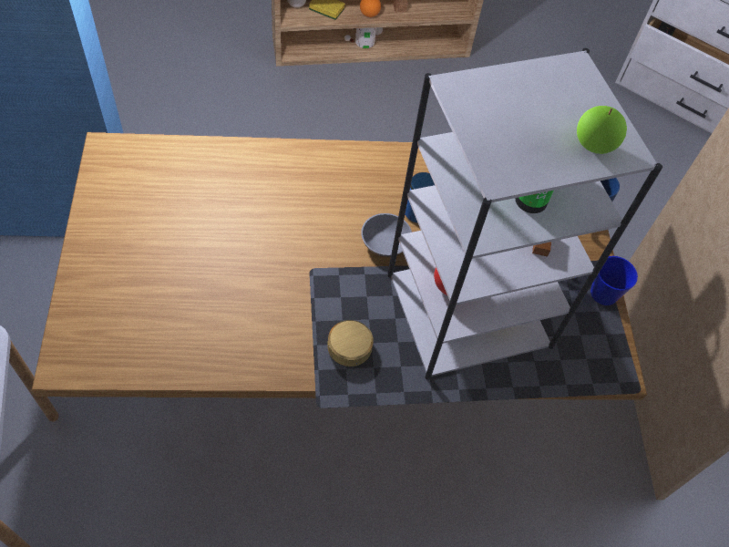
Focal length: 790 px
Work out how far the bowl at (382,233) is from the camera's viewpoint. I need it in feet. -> 5.4
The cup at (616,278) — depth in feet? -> 5.3
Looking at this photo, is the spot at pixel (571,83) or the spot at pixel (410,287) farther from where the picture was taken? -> spot at pixel (410,287)
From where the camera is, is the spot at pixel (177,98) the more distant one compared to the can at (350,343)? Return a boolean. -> true
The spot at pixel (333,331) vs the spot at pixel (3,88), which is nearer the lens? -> spot at pixel (333,331)
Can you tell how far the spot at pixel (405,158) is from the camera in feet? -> 5.8
